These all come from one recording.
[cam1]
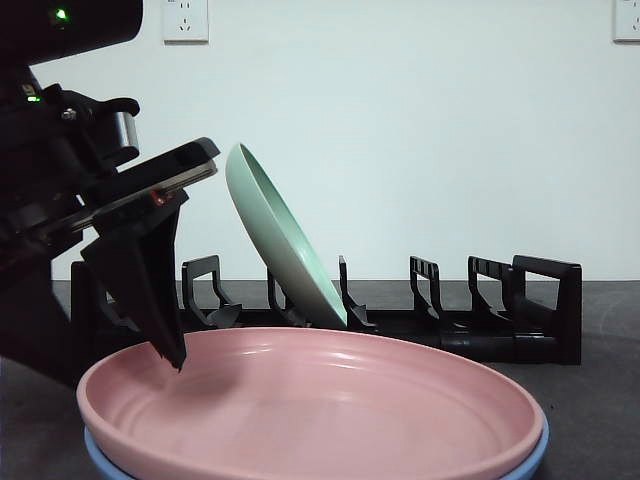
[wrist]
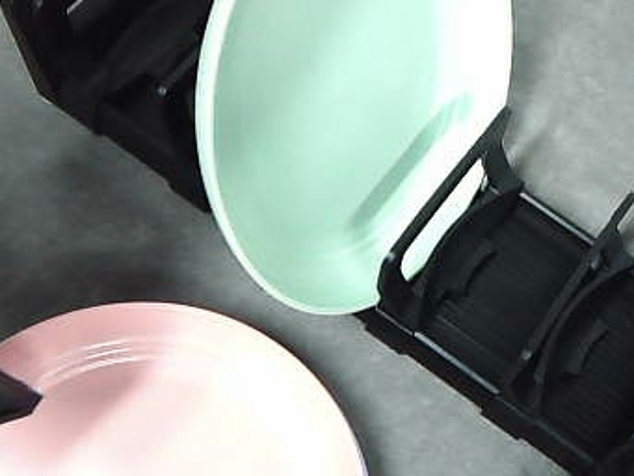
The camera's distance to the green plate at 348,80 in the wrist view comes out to 0.397 m.
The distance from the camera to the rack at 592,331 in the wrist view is 0.426 m.
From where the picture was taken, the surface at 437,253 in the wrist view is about 0.421 m away.
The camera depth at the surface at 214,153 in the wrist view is 0.317 m.
